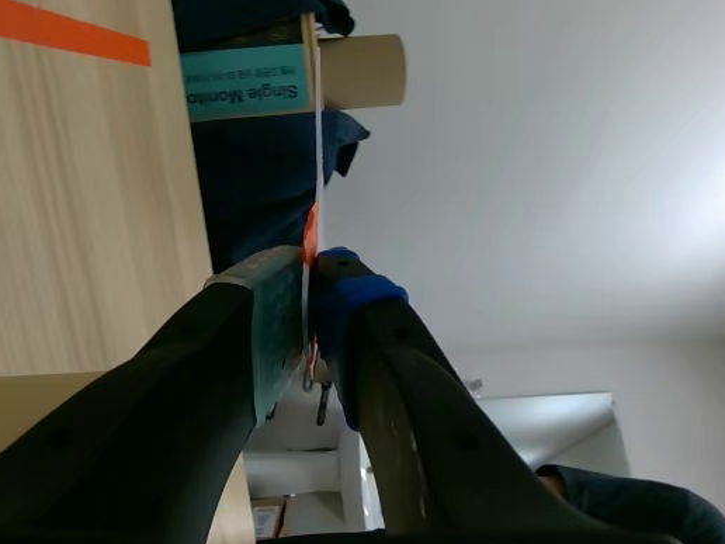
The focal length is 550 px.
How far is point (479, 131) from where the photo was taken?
127.6cm

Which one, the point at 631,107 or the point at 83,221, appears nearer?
the point at 83,221

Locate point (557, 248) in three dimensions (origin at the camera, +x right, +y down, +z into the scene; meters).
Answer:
(0.611, -0.076, 1.723)

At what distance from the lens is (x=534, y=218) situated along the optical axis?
1.582 m

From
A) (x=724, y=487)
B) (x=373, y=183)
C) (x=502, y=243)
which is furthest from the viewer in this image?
(x=724, y=487)

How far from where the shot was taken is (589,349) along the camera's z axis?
2453 millimetres

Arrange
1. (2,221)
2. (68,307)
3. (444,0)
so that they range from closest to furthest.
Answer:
(2,221)
(68,307)
(444,0)

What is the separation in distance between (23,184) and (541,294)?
6.312 feet

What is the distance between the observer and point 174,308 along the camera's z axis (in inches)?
17.17

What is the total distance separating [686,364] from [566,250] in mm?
1075

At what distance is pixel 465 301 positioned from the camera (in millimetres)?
2067

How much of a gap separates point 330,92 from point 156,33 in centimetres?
20.6

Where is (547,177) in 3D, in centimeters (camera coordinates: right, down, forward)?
(47.9, -24.5, 141.6)

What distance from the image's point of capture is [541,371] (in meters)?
2.460

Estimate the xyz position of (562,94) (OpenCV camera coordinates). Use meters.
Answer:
(0.433, -0.383, 1.170)

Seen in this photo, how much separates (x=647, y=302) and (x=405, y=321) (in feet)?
7.252

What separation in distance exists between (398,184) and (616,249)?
2.519 feet

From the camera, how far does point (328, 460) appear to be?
7.648ft

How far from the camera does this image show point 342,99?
60.0cm

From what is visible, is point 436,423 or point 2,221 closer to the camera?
point 436,423

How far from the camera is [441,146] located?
1324mm

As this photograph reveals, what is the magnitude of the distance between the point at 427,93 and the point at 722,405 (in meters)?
1.983

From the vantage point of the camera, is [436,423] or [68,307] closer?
[436,423]
